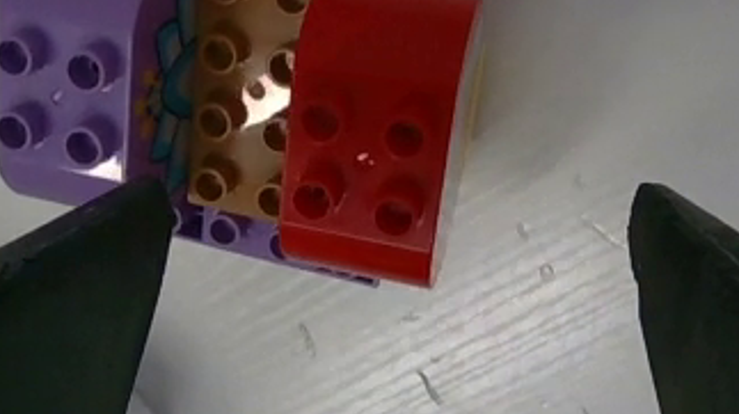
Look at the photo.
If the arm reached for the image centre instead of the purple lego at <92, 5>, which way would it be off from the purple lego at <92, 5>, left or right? right
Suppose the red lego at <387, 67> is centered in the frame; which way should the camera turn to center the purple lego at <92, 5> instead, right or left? left
